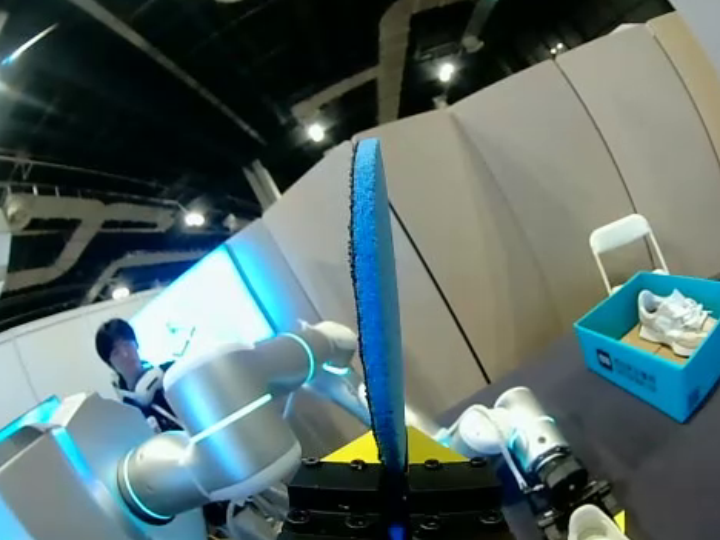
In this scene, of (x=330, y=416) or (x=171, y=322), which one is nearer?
(x=171, y=322)

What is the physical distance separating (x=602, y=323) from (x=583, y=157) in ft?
4.80

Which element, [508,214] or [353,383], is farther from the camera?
[508,214]

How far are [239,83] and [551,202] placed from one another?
12.284 ft

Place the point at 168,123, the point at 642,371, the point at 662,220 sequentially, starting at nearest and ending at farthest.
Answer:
1. the point at 642,371
2. the point at 662,220
3. the point at 168,123

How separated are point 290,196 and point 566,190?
1714 millimetres

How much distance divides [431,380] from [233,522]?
1.34 m

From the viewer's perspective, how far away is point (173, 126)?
335.5 cm

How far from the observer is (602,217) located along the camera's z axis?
64.06 inches

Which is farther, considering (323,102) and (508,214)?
(323,102)

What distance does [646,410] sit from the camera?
1.372 feet

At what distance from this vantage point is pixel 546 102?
1593 mm

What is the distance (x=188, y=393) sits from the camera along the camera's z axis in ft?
1.03

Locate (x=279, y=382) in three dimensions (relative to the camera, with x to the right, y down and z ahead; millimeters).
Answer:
(-119, 158, 436)

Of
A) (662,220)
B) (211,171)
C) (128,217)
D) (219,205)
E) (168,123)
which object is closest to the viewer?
(662,220)

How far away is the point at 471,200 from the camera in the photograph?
179.0 cm

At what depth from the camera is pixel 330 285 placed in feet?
6.48

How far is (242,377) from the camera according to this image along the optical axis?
1.154ft

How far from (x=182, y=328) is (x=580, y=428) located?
213.9cm

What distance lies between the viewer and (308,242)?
6.419 feet

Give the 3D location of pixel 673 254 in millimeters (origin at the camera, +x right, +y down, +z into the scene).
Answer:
(1994, -186, 1358)

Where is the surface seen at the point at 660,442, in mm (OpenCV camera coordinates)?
(543, 298, 329)

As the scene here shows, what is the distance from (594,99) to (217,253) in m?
2.56
